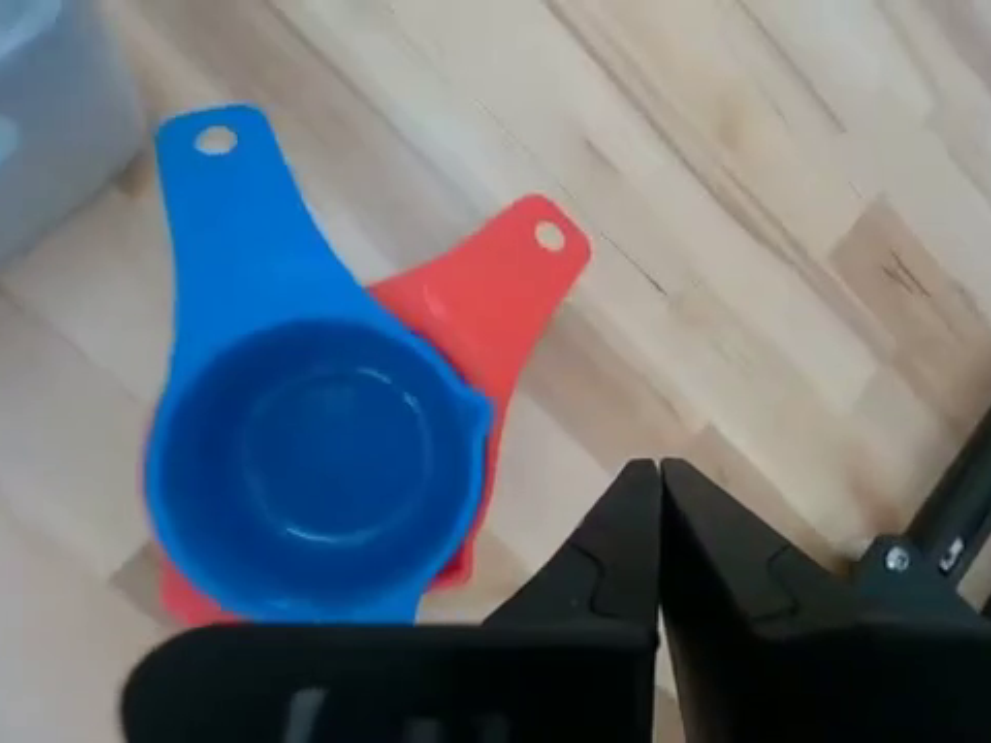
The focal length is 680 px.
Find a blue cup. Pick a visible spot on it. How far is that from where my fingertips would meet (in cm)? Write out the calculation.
Where the fingertips would meet: at (659, 491), depth ≈ 10.9 cm
Blue cup: at (321, 434), depth ≈ 21.2 cm
Forward = object depth - fingertip depth = 21.2 - 10.9 = 10.3 cm
Right of the fingertips ≈ -9.6 cm
Down from the fingertips ≈ 0.0 cm
Total distance = √(forward² + right² + down²) = √(10.3² + (-9.6)² + 0.0²) = 14.1 cm
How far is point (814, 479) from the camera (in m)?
0.278
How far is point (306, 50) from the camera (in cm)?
22.9
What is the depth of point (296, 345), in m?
0.185
